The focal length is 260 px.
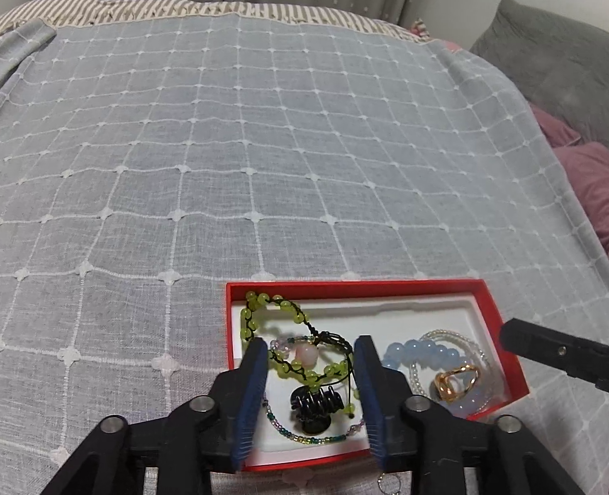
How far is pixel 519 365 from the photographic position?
15.4 cm

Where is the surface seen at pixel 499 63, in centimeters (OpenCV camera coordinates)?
(85.9, -83.8, 96.2)

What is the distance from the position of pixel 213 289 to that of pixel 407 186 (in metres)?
0.289

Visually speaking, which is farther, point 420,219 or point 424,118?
point 424,118

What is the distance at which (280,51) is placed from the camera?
0.557 meters

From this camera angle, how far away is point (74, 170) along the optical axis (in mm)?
272

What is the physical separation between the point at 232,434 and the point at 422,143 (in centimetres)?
54.8

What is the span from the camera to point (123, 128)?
13.89 inches

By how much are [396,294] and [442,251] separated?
153 mm

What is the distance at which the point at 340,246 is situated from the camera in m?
0.273

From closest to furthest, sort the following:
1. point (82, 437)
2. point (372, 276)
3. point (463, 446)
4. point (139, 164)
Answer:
point (463, 446) < point (82, 437) < point (372, 276) < point (139, 164)

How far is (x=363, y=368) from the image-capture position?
9.4 centimetres

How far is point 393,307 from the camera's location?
185 mm

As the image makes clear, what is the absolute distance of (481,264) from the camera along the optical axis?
304 mm

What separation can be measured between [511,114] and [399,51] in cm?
31.7

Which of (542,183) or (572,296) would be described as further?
(542,183)

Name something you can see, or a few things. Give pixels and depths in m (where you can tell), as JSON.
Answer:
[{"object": "red box", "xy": [355, 288], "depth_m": 0.171}, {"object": "grey cushion", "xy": [571, 66]}, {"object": "blue-grey checked cloth", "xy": [272, 149], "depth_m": 0.370}, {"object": "green bead bracelet", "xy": [289, 308]}, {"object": "light blue bead bracelet", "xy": [422, 350]}, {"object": "gold ring", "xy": [455, 381]}]

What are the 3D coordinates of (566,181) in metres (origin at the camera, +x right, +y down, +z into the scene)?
(0.512, -0.138, 0.419)
